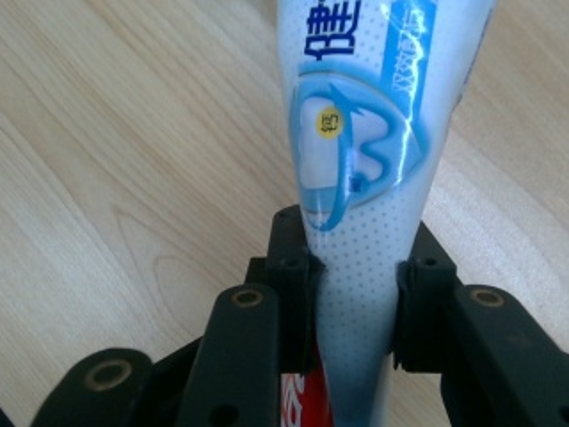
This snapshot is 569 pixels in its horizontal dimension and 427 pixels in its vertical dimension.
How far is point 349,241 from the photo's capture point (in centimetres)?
7.4

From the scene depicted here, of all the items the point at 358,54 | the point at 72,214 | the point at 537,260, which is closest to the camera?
the point at 358,54

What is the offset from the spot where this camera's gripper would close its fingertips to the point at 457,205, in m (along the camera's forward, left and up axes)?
(0.050, -0.059, 0.010)

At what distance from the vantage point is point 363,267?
0.075m

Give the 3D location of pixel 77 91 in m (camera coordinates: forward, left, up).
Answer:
(0.190, 0.099, 0.058)

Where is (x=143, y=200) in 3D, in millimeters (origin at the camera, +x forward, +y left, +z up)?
(182, 65, 6)

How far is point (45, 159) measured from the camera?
19.0 centimetres

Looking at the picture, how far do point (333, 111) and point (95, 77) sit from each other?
164 mm

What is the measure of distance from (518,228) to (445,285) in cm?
10.9

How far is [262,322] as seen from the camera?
2.52 inches

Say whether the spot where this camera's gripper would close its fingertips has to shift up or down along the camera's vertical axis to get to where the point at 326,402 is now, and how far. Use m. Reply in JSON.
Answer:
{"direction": "down", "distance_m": 0.034}

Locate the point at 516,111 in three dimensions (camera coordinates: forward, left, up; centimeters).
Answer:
(16.0, -10.0, 4.4)

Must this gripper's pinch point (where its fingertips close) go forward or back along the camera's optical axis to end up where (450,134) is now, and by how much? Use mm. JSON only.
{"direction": "forward", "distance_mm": 52}

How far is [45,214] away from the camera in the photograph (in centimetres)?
18.8

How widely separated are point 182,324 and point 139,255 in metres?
0.037

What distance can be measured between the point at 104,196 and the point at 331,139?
14.8 centimetres

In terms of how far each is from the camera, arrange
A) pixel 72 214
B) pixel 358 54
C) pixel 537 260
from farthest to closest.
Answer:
pixel 72 214 → pixel 537 260 → pixel 358 54

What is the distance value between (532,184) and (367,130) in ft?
0.421

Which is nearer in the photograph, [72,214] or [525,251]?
[525,251]

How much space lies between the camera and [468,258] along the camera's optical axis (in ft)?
0.523

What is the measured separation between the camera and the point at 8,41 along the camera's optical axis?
197 mm

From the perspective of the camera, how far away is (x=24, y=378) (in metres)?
0.184

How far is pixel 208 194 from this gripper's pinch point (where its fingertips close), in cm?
8.4

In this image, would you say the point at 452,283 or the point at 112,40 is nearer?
the point at 452,283

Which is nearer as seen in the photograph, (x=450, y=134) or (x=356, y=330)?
(x=356, y=330)

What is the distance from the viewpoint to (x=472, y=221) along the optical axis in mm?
160

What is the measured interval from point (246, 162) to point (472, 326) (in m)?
0.131
